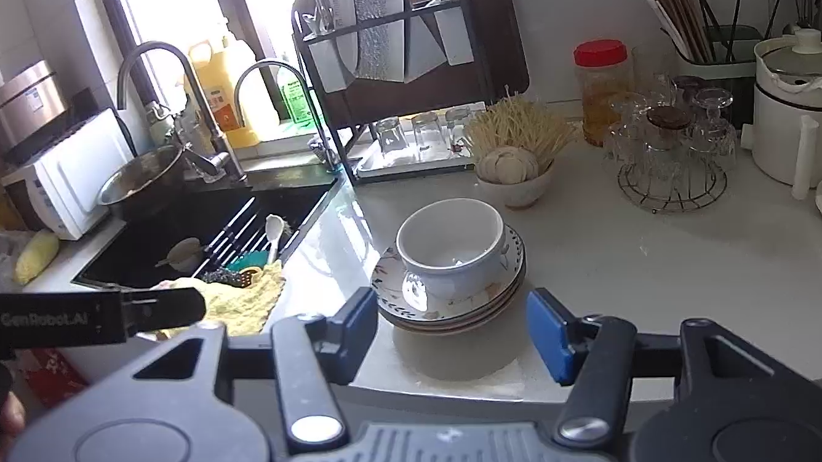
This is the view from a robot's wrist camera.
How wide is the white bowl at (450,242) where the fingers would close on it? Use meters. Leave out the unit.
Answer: 0.118
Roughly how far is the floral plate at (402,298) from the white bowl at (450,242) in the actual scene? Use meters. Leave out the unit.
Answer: 0.092
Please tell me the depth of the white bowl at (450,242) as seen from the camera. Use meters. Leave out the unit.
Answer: 0.561
